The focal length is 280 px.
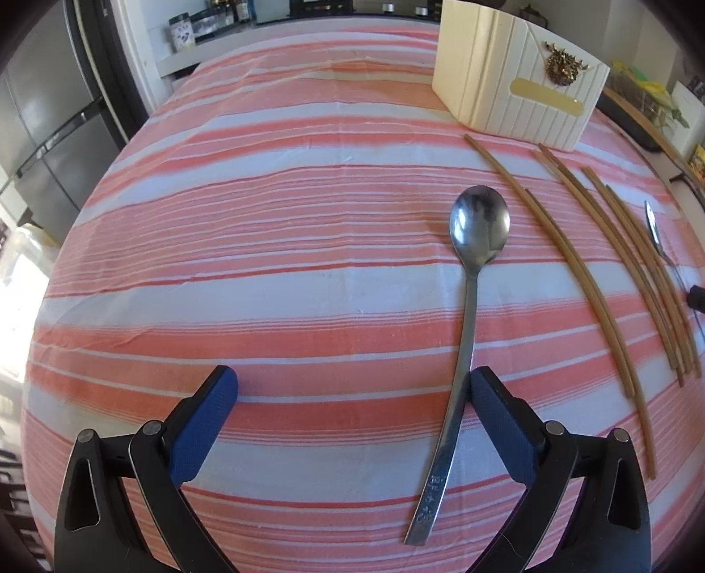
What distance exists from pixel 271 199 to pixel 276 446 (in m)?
0.138

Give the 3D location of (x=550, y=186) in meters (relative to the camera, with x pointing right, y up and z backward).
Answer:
(0.165, 0.084, -0.175)

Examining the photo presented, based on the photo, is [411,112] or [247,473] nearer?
[247,473]

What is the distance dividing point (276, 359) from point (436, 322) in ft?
0.242

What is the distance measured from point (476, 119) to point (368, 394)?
0.244 meters

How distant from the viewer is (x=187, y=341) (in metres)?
0.118

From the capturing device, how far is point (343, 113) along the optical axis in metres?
0.215

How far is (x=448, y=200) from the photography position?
0.161 m

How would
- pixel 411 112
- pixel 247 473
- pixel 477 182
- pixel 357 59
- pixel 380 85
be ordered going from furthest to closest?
pixel 357 59 > pixel 380 85 > pixel 411 112 > pixel 477 182 > pixel 247 473

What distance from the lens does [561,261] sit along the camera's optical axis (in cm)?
14.0

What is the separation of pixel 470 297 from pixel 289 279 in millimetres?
90

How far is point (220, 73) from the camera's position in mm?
341

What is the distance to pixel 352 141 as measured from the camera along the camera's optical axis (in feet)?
0.627

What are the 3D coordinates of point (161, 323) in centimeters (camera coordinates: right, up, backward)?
(-10.3, -2.0, -12.2)

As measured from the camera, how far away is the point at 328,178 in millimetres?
170

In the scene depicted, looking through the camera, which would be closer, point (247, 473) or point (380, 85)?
point (247, 473)

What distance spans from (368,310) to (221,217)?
109 millimetres

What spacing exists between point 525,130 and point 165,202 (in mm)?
323

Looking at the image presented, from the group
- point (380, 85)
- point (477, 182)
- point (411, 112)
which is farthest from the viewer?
point (380, 85)

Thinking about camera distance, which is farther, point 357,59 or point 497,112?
point 357,59

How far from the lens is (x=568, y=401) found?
99mm

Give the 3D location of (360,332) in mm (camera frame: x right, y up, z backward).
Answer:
(4, -20, -121)

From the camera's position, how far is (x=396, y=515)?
0.265ft
